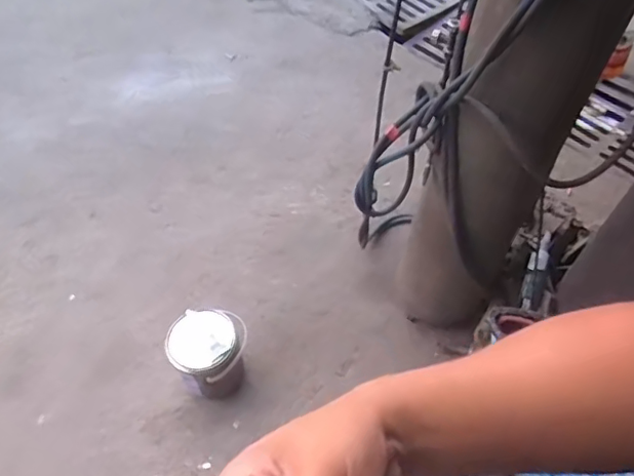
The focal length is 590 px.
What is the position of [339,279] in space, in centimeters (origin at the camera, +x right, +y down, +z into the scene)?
(6.1, 11.5, 164.3)

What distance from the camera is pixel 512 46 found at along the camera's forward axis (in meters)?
0.852

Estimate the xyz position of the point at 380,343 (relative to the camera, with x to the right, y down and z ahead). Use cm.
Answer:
(16.5, 27.5, 155.6)

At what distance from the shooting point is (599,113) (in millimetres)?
2198

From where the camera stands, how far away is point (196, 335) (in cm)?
134.0

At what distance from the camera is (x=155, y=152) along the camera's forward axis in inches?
74.53

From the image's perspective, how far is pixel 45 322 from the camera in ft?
5.283

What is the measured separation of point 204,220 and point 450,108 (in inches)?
38.74

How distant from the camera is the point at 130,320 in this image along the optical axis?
1612mm

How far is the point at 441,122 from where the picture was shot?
103.2 cm

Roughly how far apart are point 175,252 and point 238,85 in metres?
0.718

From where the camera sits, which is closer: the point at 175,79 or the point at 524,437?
the point at 524,437

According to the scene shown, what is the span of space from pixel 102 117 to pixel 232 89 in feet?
1.518

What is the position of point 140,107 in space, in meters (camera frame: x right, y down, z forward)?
(-0.605, -0.447, 2.033)

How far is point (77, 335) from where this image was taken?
1.572m

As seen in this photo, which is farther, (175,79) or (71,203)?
(175,79)

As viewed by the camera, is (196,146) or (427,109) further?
(196,146)

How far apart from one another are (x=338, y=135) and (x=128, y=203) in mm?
734

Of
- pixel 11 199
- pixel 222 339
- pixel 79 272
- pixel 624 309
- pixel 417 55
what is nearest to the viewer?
pixel 624 309

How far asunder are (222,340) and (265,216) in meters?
0.515

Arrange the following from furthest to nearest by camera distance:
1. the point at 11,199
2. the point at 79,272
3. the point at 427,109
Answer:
1. the point at 11,199
2. the point at 79,272
3. the point at 427,109

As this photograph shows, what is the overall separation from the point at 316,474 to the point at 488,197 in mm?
1002

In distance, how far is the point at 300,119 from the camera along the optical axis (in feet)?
6.879
